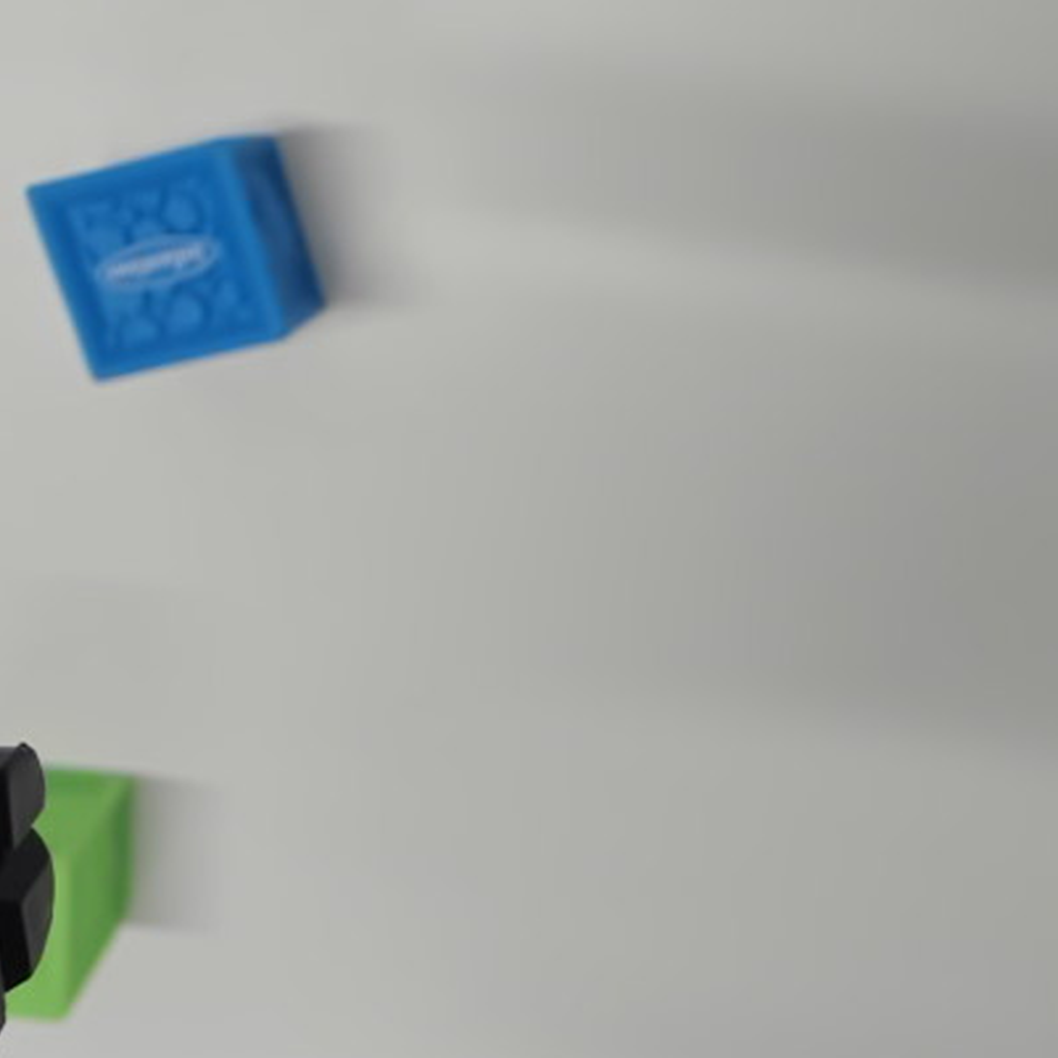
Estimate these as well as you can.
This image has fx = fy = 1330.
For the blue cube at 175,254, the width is seventy millimetres.
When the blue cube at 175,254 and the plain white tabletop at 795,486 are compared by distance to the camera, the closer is the blue cube.
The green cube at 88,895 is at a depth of four hundred thirteen millimetres.
